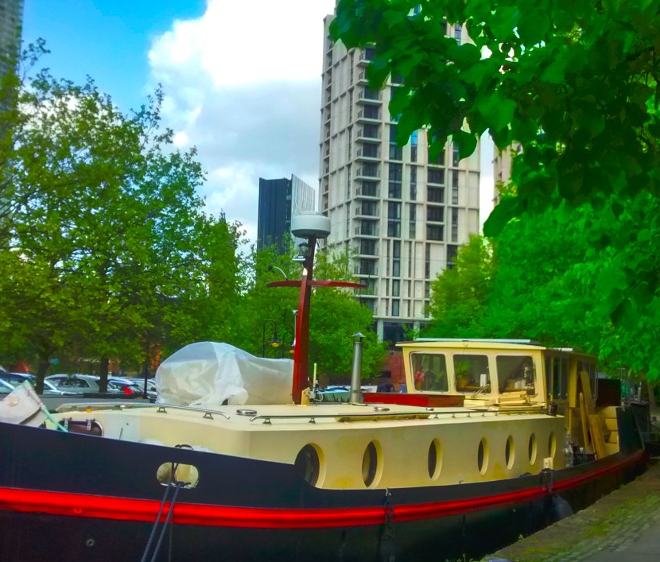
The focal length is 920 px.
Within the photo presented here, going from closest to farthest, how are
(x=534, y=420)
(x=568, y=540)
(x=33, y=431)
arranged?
(x=33, y=431), (x=568, y=540), (x=534, y=420)

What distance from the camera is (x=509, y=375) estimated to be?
1362 cm

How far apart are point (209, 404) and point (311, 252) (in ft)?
9.07

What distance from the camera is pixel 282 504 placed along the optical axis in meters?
7.72

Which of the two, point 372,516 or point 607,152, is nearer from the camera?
point 607,152

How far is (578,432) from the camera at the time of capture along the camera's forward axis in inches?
634

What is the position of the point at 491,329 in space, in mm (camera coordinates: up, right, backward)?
(-1890, 6273, -36099)

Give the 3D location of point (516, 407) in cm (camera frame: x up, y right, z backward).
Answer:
(-180, 265, -1320)

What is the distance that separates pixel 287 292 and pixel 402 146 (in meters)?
43.6

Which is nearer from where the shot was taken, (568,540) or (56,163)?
(568,540)

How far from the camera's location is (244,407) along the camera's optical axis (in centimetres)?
975

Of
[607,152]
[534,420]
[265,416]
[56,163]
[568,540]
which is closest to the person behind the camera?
[607,152]

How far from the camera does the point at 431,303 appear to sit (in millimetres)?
69408

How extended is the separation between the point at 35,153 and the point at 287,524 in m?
17.9

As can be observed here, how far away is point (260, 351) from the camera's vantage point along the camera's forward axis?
46.7 metres

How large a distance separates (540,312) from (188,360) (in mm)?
17523

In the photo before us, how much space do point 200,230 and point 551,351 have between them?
20.2m

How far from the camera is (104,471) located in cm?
654

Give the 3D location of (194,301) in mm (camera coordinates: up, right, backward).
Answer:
(-688, -4511, -30621)

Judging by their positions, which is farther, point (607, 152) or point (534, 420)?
point (534, 420)

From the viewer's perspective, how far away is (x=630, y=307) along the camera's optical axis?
17.1ft

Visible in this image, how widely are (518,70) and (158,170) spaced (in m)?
29.9

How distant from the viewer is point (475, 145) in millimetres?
4699
